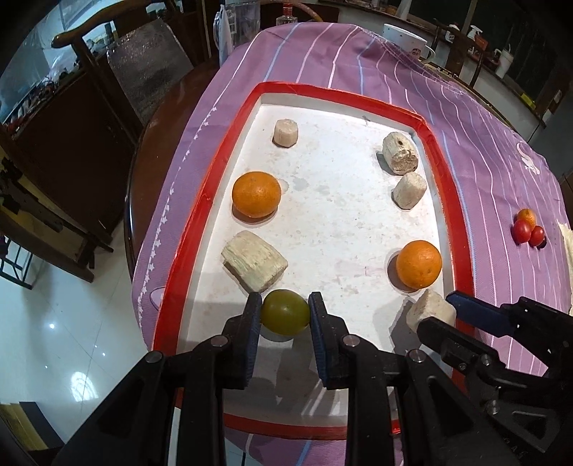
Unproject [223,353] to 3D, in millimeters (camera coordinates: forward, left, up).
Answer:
(72, 23, -42)

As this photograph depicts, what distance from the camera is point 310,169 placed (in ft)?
0.60

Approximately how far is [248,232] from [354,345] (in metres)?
0.09

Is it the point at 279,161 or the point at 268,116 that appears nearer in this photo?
the point at 279,161

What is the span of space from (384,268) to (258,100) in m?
0.21

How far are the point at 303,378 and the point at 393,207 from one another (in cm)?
15.2

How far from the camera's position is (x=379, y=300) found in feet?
0.46

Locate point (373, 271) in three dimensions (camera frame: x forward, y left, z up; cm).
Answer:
(15.0, -6.4, -2.2)

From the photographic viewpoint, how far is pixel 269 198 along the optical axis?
0.15 metres

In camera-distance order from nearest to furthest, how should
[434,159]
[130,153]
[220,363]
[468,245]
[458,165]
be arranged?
[220,363], [468,245], [434,159], [458,165], [130,153]

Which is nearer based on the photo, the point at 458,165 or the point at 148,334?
the point at 148,334

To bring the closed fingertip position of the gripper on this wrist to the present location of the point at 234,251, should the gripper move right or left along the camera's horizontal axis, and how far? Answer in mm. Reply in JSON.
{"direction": "left", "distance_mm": 30}

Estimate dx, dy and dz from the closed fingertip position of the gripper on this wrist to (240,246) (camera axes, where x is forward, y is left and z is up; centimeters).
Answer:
(-0.1, 2.7, 3.1)

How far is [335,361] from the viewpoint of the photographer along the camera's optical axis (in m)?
0.07

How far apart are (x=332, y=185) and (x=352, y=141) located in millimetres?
68

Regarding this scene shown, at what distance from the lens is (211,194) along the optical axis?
0.15 metres

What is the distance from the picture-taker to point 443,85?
0.32 metres

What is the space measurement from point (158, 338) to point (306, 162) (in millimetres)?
177

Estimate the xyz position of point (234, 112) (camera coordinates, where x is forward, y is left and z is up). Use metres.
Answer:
(0.211, 0.057, 0.143)

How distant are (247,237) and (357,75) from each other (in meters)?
0.29

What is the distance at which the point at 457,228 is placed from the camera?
0.15m

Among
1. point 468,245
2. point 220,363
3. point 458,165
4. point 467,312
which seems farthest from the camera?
point 458,165

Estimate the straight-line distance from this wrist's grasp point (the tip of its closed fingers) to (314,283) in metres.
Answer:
0.03

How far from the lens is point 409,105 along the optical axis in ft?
0.79

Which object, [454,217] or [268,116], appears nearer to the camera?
[454,217]

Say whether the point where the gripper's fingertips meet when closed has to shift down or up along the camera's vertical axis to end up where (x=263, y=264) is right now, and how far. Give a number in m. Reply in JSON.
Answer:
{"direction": "up", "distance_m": 0.021}

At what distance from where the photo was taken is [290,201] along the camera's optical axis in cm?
17.0
